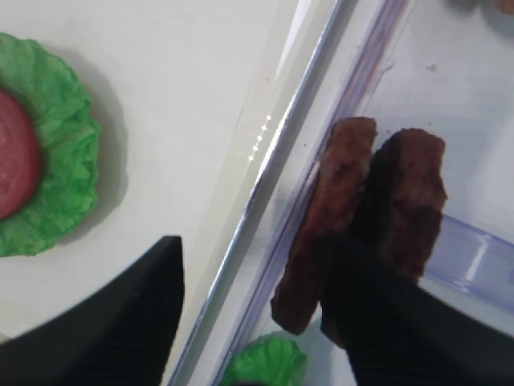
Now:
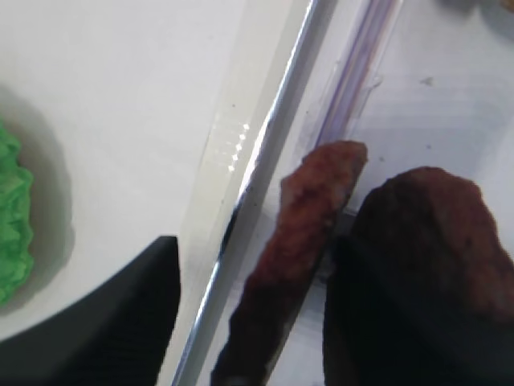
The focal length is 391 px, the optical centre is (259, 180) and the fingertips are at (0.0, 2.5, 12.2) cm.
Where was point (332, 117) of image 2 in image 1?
[350, 93]
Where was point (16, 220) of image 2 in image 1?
[87, 162]
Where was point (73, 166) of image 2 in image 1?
[130, 121]
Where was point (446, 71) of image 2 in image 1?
[450, 60]
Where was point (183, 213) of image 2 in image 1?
[220, 167]
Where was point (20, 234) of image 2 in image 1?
[90, 173]
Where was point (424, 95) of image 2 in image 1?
[429, 80]
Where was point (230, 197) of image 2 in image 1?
[258, 158]
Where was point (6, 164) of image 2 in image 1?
[81, 115]
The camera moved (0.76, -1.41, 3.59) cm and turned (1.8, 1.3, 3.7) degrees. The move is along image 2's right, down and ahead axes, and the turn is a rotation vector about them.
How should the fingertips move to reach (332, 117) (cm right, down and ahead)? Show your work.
In image 1: (350, 93)
Lens distortion: small
Corrected for the turn = (350, 93) rotated by (-1.8, -1.3, -3.7) degrees = (335, 101)
Shift in y = 101 - 117 = -16 px
Pixels from centre = 101 - 180 = -79 px
Depth = (focal length * move down - pixels from centre * move ahead) / shift = (391 * (-1.41) - (-79) * 3.59) / (-16) = (-551.31 - (-283.61)) / (-16) = -267.7 / (-16) = 16.7 cm
Right of the camera = (x - centre x) * depth / focal length = (332 - 259) * 16.7 / 391 = 3.1 cm
Down from the camera = (y - centre y) * depth / focal length = (117 - 180) * 16.7 / 391 = -2.7 cm
Offset = (right, down, depth) - fingertips = (3.1, -2.7, 16.7) - (0.0, 2.5, 12.2) = (3.1, -5.2, 4.5) cm
If I closed now, would that point be between the fingertips? no
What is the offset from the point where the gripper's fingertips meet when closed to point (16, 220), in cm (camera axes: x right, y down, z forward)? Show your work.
In image 1: (87, 162)
Lens distortion: small
Corrected for the turn = (87, 162) rotated by (-1.8, -1.3, -3.7) degrees = (76, 186)
Shift in x = 76 - 16 = 60 px
Pixels from centre = 76 - 259 = -183 px
Depth = (focal length * move right - pixels from centre * move ahead) / shift = (391 * 0.76 - (-183) * 3.59) / 60 = (297.16 - (-656.97)) / 60 = 954.13 / 60 = 15.9 cm
Right of the camera = (x - centre x) * depth / focal length = (16 - 259) * 15.9 / 391 = -9.9 cm
Down from the camera = (y - centre y) * depth / focal length = (220 - 180) * 15.9 / 391 = 1.6 cm
Offset = (right, down, depth) - fingertips = (-9.9, 1.6, 15.9) - (0.0, 2.5, 12.2) = (-9.9, -0.9, 3.7) cm
If I closed now, would that point be between the fingertips? no
